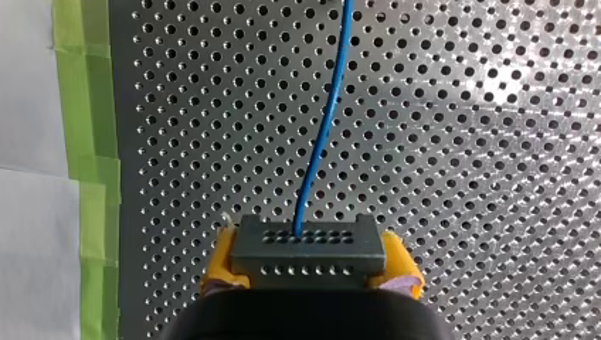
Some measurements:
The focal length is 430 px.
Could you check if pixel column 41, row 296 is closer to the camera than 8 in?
No

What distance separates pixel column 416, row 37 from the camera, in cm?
Roughly 36.4 cm

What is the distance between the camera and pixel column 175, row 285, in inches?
Roughly 17.4 in

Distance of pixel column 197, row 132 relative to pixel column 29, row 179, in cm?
Roughly 17.7 cm

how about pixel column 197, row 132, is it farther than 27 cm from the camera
Yes

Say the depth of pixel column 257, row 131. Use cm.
Roughly 39.7 cm

